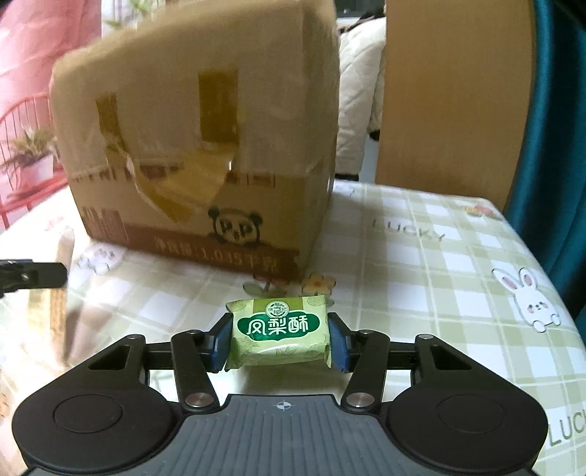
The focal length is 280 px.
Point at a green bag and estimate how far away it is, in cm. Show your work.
Position in the image: (285, 329)
Endpoints: (275, 298), (277, 364)
Apparent size = sqrt((277 - 275)^2 + (364 - 298)^2) = 66 px
True size: about 3.2 cm
Depth = focal length * true size / apparent size = 280 * 3.2 / 66 = 13.6 cm
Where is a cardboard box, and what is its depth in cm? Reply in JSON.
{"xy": [196, 123], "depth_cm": 17.0}
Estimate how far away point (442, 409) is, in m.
0.047
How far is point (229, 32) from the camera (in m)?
0.124
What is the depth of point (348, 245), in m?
0.282
